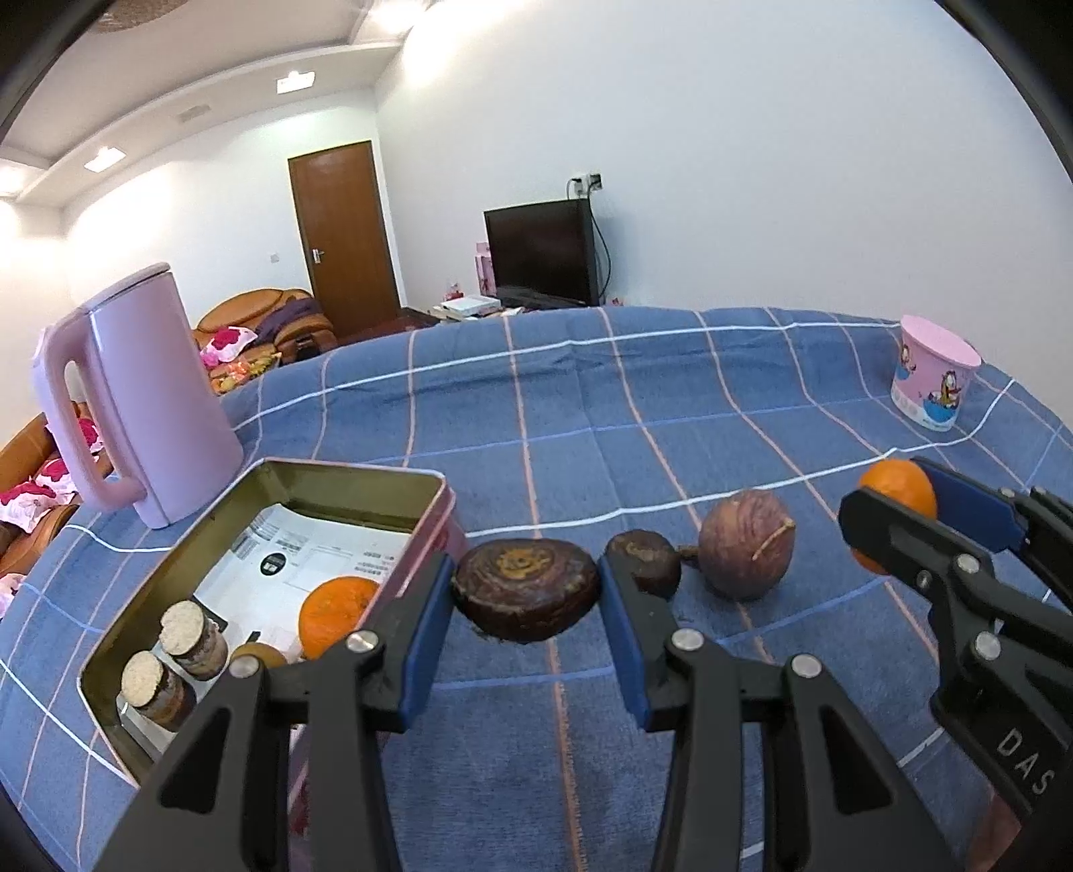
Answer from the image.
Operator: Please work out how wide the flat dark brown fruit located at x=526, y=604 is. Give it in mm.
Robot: approx. 39 millimetres
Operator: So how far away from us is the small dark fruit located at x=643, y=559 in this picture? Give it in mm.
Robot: approx. 171 millimetres
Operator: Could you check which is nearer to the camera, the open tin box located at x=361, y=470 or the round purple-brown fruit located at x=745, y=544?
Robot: the round purple-brown fruit
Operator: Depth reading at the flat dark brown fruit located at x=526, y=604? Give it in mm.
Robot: approx. 99 millimetres
